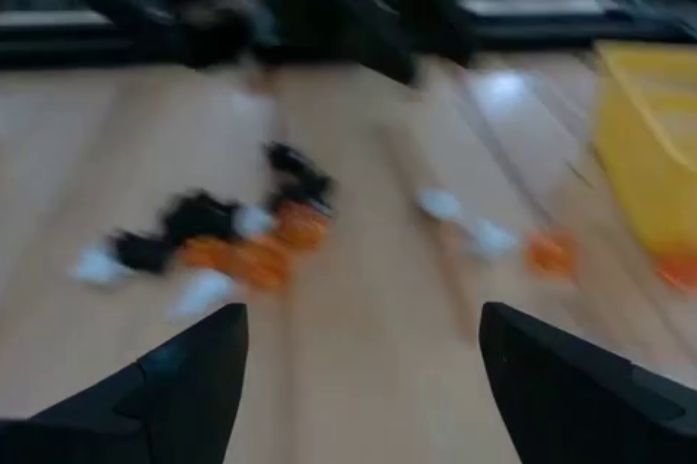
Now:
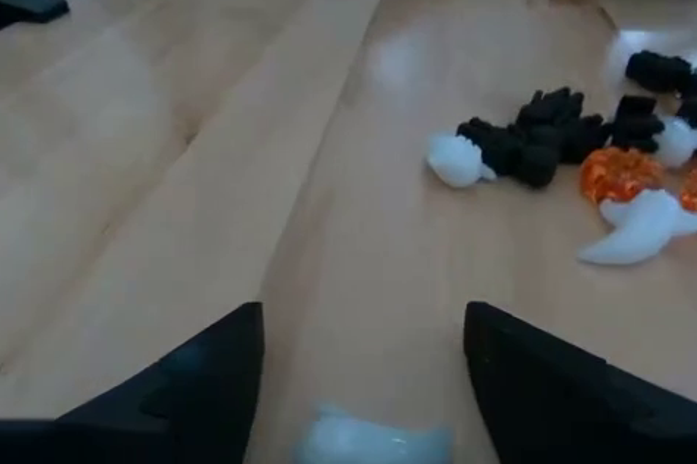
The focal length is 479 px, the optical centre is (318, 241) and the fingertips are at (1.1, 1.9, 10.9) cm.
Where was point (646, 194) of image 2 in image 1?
[201, 272]
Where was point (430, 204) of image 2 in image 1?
[82, 303]
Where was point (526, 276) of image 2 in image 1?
[123, 340]
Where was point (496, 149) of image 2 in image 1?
[127, 253]
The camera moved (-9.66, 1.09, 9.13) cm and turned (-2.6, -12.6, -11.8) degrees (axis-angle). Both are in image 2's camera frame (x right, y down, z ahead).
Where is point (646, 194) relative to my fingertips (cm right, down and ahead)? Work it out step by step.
Same point in image 1: (201, 272)
Lens distortion: small
Without the rotation = (201, 272) rotated by (2.6, 12.6, 11.8) degrees = (306, 237)
Disparity in x = 306 − 646 = -340 px
Pixels from centre = 306 − 318 = -12 px
Depth = (focal length × move right − pixels from centre × move ahead) / disparity = (479 × (-9.66) − (-12) × 9.13) / (-340) = (-4627.14 − (-109.56)) / (-340) = -4517.58 / (-340) = 13.3 cm
Right of the camera = (x − centre x) × depth / focal length = (646 − 318) × 13.3 / 479 = 9.1 cm
Down from the camera = (y − centre y) × depth / focal length = (194 − 241) × 13.3 / 479 = -1.3 cm
From the fingertips = (right, down, depth) − fingertips = (9.1, -1.3, 13.3) − (1.1, 1.9, 10.9) = (8.0, -3.2, 2.4) cm
Would closing now pinch that exact spot? no
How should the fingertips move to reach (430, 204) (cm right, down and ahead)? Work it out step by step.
Same point in image 1: (82, 303)
Lens distortion: small
Without the rotation = (82, 303) rotated by (2.6, 12.6, 11.8) degrees = (197, 242)
Disparity in x = 197 − 430 = -233 px
Pixels from centre = 197 − 318 = -121 px
Depth = (focal length × move right − pixels from centre × move ahead) / disparity = (479 × (-9.66) − (-121) × 9.13) / (-233) = (-4627.14 − (-1104.73)) / (-233) = -3522.41 / (-233) = 15.1 cm
Right of the camera = (x − centre x) × depth / focal length = (430 − 318) × 15.1 / 479 = 3.5 cm
Down from the camera = (y − centre y) × depth / focal length = (204 − 241) × 15.1 / 479 = -1.2 cm
From the fingertips = (right, down, depth) − fingertips = (3.5, -1.2, 15.1) − (1.1, 1.9, 10.9) = (2.4, -3.1, 4.2) cm
Would closing now pinch that exact spot? no
